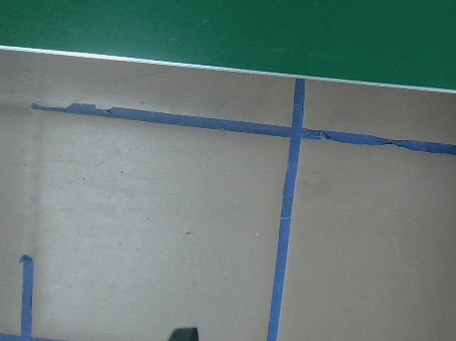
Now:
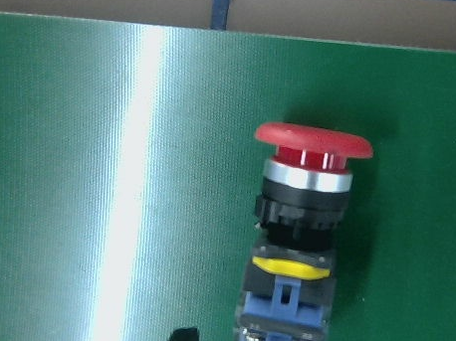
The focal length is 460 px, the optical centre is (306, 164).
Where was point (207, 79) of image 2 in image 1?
out of view
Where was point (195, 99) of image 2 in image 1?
out of view
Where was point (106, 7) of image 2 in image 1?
out of view
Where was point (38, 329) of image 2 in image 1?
out of view
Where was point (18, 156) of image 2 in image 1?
out of view
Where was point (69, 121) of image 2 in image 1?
out of view
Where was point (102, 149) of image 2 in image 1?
out of view
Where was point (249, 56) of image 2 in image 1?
out of view
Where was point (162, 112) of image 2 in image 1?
out of view
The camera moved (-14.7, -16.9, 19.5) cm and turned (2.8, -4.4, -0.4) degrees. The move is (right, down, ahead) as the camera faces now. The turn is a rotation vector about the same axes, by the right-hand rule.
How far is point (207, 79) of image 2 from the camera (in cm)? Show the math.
Match in image 1: out of view, so can't triangulate
Depth by eye ~ 17.0 cm
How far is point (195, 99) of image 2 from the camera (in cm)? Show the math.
Match in image 1: out of view, so can't triangulate
Depth by eye ~ 17.1 cm
